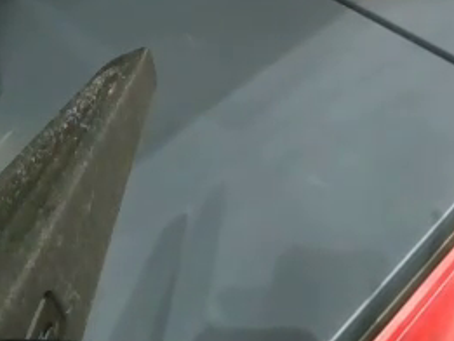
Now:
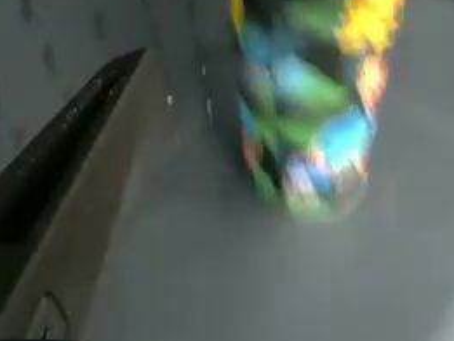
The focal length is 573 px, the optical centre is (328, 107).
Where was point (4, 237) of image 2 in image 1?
on the gripper
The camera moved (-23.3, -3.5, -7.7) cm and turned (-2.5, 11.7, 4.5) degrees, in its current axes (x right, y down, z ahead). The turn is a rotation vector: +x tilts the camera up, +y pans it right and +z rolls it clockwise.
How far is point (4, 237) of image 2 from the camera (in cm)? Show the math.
In image 1: it moves with the camera, so can't triangulate
Depth by eye: about 7.8 cm
